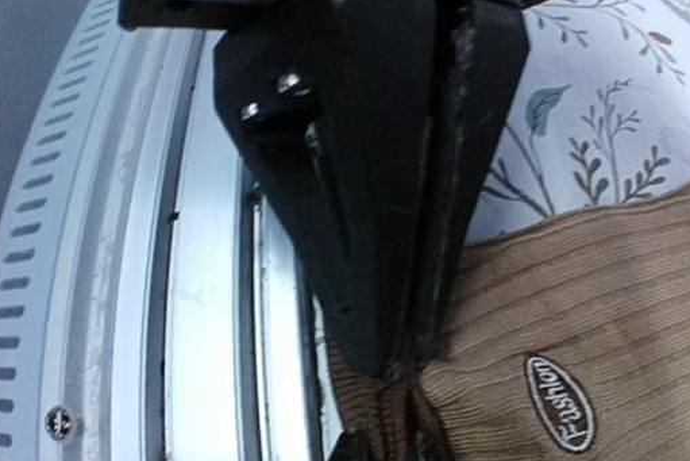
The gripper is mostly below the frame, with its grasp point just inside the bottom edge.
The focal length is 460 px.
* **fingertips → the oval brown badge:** 40 mm
